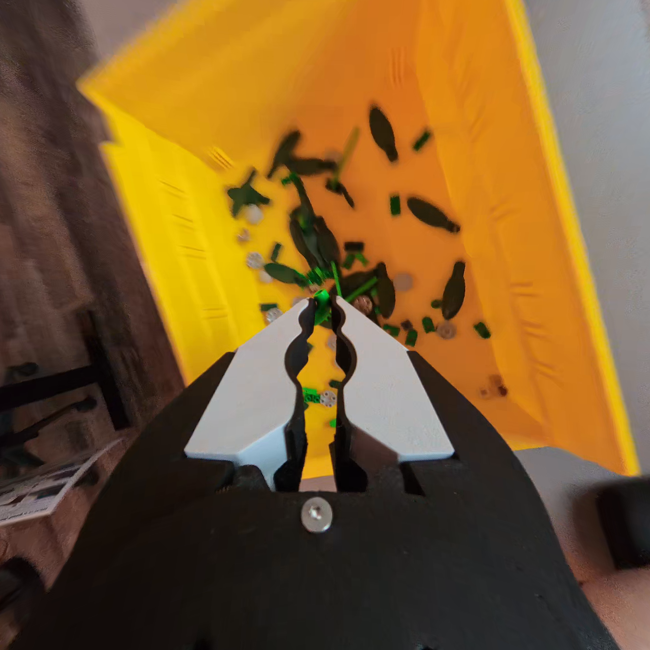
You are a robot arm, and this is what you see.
Query: The surface at [192, 273] vs the yellow bin @ [548, 246], which is nearer the lens?
Result: the yellow bin @ [548, 246]
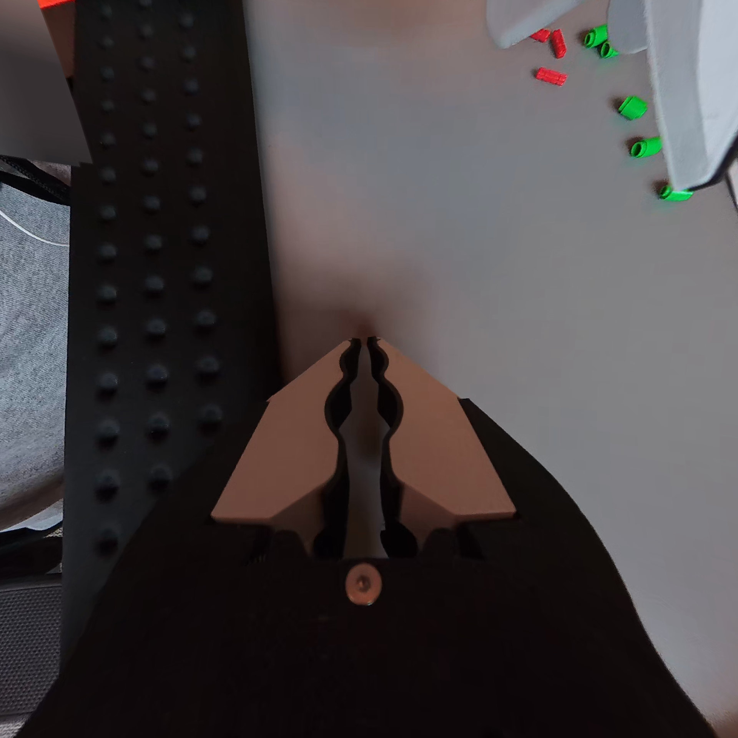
Query: The grey worktop @ [439, 239] vs the surface at [603, 674], which is nearer the lens?
Result: the surface at [603, 674]
